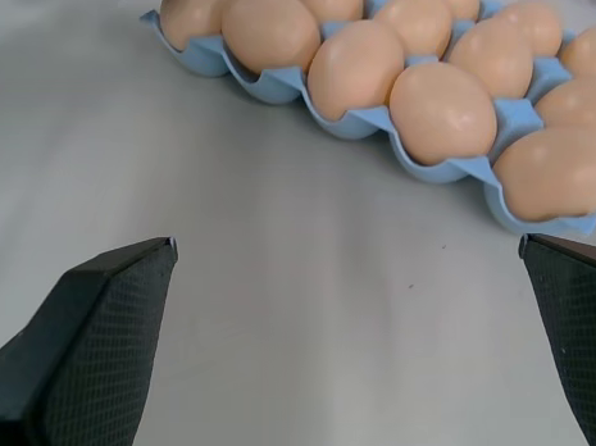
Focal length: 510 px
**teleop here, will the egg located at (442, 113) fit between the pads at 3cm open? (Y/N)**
N

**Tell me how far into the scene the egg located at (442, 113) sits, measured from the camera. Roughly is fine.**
21cm

